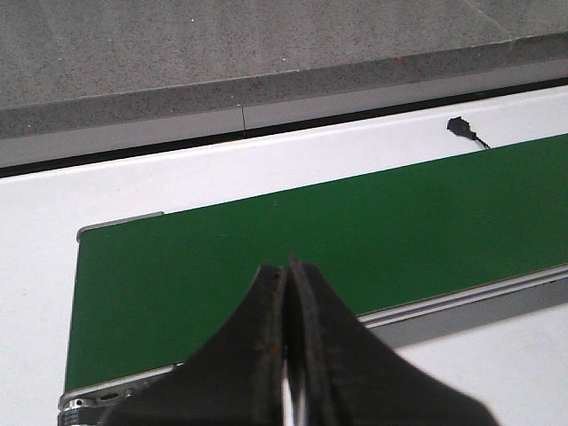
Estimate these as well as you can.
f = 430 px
Question: distance from camera to point <296, 240>?
[A] 0.153 m [B] 0.243 m [C] 0.388 m [D] 0.617 m
Answer: [C]

Question: delta depth point <54, 201> vs point <485, 376>?
[A] 0.164 m [B] 0.340 m
Answer: [A]

Question: From the camera, how far is point <533, 249>?
[A] 0.370 m [B] 0.761 m
Answer: [A]

Question: Going by depth from the camera, is point <413, 166> the nearer one relative to point <300, 280>?
[A] Yes [B] No
Answer: [B]

Question: I want to know how far point <413, 166> is from point <54, 201>.
[A] 0.754 m [B] 0.419 m
Answer: [B]

Question: Are the camera and point <301, 322> separated by more than 0.2 m?
[A] No [B] Yes
Answer: [A]

Question: How far is point <301, 322> located from point <296, 240>?
[A] 0.295 m [B] 0.174 m [C] 0.501 m
Answer: [A]

